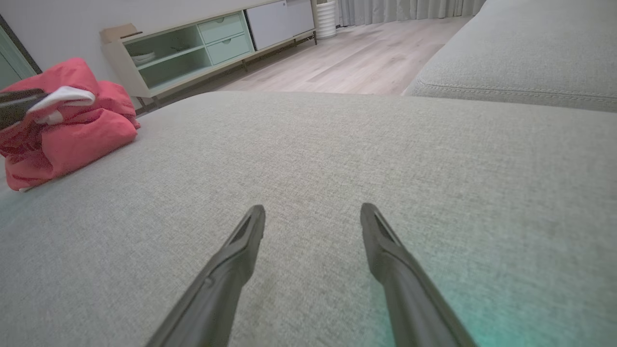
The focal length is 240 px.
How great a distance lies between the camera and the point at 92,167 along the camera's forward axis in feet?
0.878

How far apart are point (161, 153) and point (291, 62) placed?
7.508ft

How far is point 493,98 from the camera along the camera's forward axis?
0.334 metres

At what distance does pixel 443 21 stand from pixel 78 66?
10.716ft

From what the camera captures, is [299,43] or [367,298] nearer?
[367,298]

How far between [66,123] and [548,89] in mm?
610

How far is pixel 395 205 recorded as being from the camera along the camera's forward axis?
12.4cm

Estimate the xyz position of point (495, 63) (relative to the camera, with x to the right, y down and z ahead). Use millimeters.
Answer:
(285, -198, 351)

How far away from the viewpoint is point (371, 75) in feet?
4.953

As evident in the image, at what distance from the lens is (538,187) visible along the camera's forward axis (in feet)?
0.377

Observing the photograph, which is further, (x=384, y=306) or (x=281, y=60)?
(x=281, y=60)

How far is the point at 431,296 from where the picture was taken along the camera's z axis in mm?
63

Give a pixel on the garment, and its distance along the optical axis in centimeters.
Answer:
[72, 135], 26.3 centimeters

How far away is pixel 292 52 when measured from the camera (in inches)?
102.91

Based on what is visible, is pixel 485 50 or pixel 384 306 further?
pixel 485 50

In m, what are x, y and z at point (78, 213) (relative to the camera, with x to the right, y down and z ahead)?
(-0.198, 0.018, 0.197)

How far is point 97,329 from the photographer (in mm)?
111

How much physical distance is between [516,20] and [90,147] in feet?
2.625
